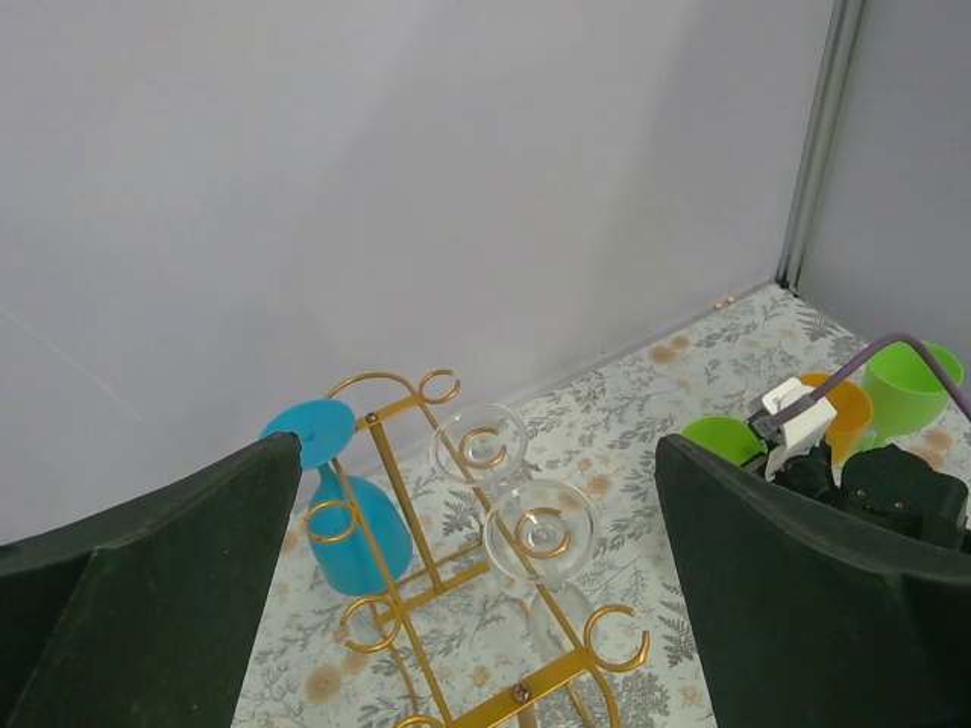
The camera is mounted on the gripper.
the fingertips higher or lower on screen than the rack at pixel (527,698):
higher
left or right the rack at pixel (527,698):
right
